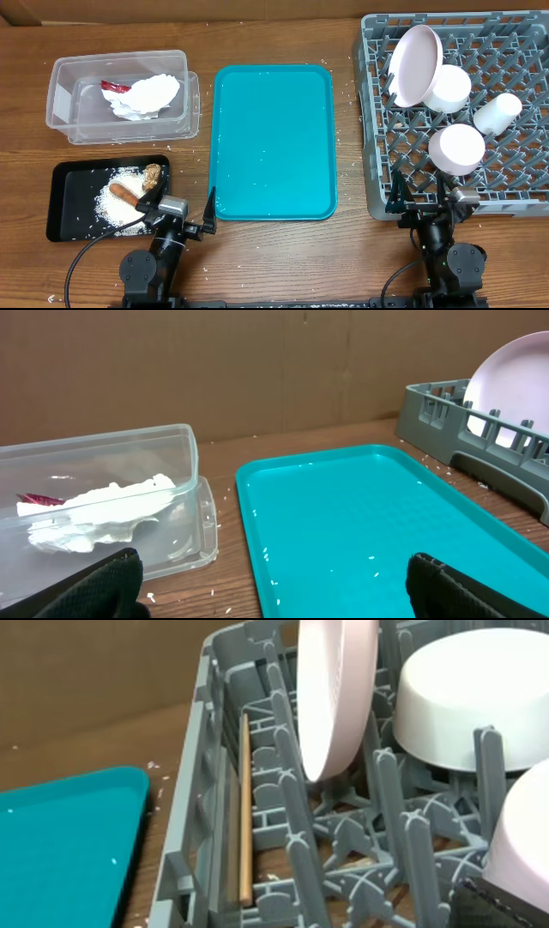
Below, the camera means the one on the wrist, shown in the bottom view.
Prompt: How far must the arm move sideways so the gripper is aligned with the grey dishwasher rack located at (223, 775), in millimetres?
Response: right: 13

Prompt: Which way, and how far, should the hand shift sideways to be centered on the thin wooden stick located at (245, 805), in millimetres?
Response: right: 31

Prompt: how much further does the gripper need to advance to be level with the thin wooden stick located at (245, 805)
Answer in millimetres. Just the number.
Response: 251

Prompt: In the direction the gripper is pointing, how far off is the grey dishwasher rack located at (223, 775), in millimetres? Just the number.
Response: 244

